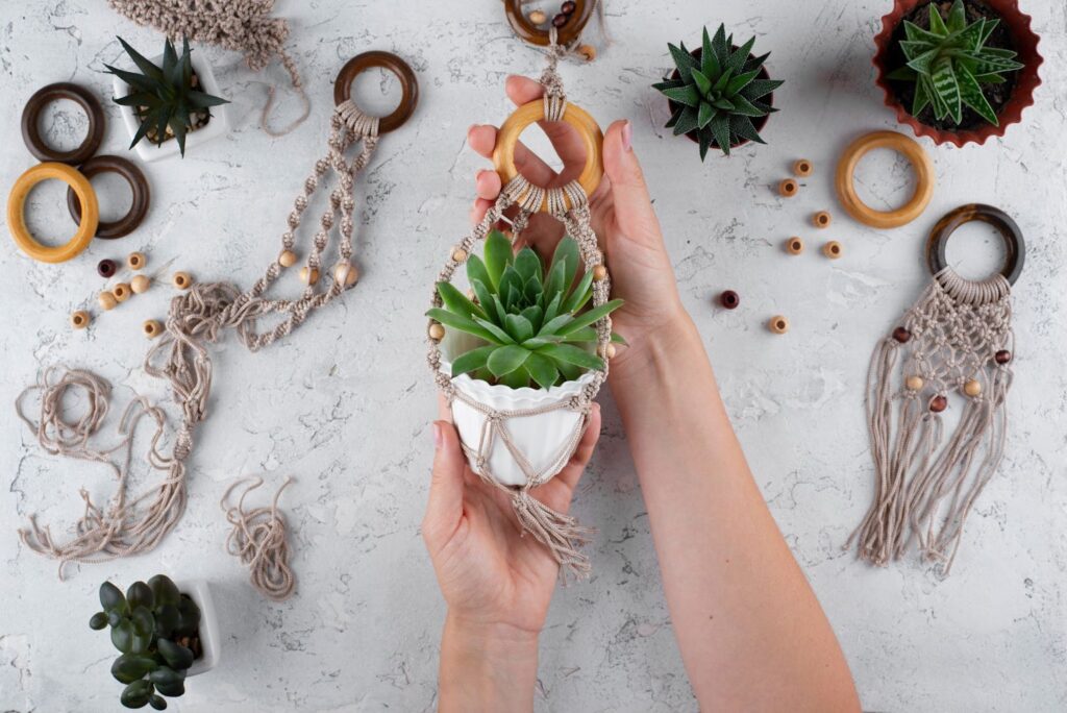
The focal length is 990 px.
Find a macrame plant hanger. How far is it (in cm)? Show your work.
Location: (581, 229)
Endpoints: (551, 33), (561, 575)
Span in the image = √((561 − 551)² + (575 − 33)²) = 542 px
Real span ≈ 34.2 cm
Distance = focal length × real span / span in the image = 990 × 34.2 / 542 = 62.5 cm
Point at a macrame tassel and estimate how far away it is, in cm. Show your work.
Location: (915, 449)
Endpoints: (899, 556), (968, 280)
Span in the image = √((968 − 899)² + (556 − 280)²) = 284 px
Real span ≈ 21.1 cm
Distance = focal length × real span / span in the image = 990 × 21.1 / 284 = 73.6 cm
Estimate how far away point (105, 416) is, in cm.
73.7
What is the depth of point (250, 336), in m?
0.729
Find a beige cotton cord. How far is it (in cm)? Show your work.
Location: (261, 540)
Endpoints: (239, 478), (279, 600)
Span in the image = √((279 − 239)² + (600 − 478)²) = 128 px
Real span ≈ 9.6 cm
Distance = focal length × real span / span in the image = 990 × 9.6 / 128 = 74.2 cm
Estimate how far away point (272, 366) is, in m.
0.733
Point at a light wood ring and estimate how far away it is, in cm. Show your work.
Location: (538, 116)
Endpoints: (496, 136), (603, 152)
Span in the image = √((603 − 496)² + (152 − 136)²) = 108 px
Real span ≈ 6.9 cm
Distance = focal length × real span / span in the image = 990 × 6.9 / 108 = 63.2 cm
